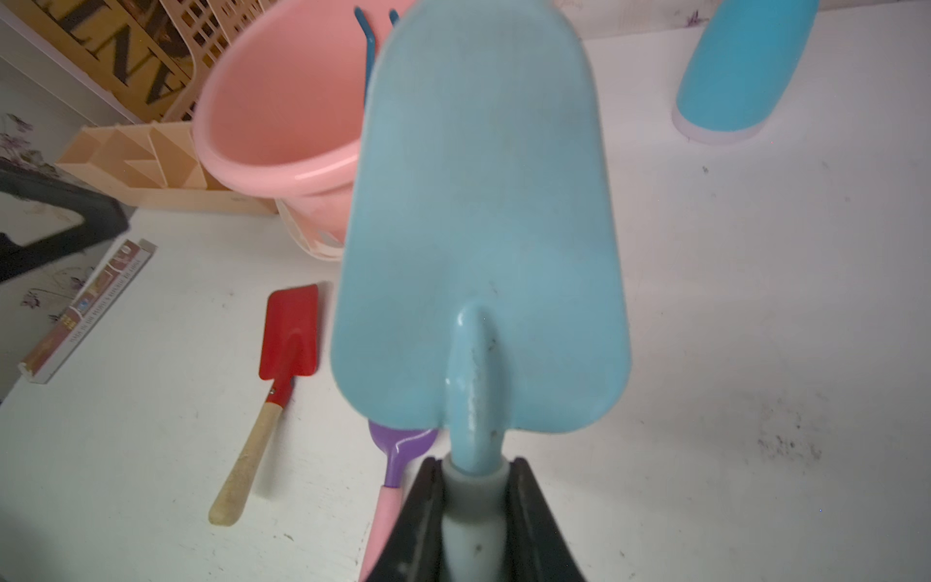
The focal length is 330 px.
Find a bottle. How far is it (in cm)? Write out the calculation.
Position in the image: (751, 45)
Endpoints: (698, 43), (787, 84)
Size in pixels = √((787 − 698)² + (84 − 43)²) = 98 px
Actual size ≈ 8.2 cm
Distance = focal length × actual size ÷ size in pixels = 330 × 8.2 ÷ 98 = 27.6 cm
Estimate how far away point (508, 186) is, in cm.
7.8
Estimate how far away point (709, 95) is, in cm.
30.2
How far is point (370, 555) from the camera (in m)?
0.233
